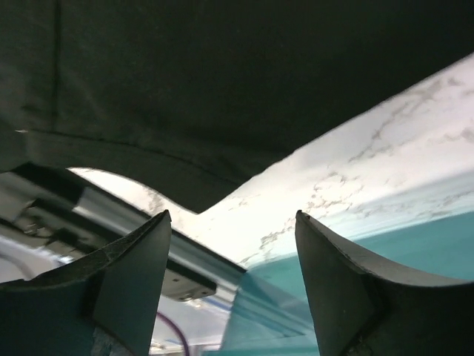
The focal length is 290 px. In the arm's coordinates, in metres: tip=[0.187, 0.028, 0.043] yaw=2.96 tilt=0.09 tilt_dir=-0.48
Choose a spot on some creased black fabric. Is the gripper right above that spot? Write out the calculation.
Creased black fabric: pixel (203, 92)
Where the gripper would land: (237, 170)
Gap right in the image: about -0.014 m
Gap up in the image: about 0.056 m
Image right, in the arm's axes = (cos(yaw), sin(yaw)) = (cos(2.96), sin(2.96)) = (-0.984, 0.181)
Image up, in the arm's axes = (-sin(yaw), cos(yaw)) = (-0.181, -0.984)
Move = gap right * image right + gap up * image up = -0.014 * (-0.984, 0.181) + 0.056 * (-0.181, -0.984) = (0.004, -0.058) m
Goal = tip + move = (0.187, 0.028) + (0.004, -0.058) = (0.191, -0.030) m
Length of the move = sqrt(0.004^2 + (-0.058)^2) = 0.058 m
Lined up (within 0.02 m)? 0.058 >= 0.02, so no
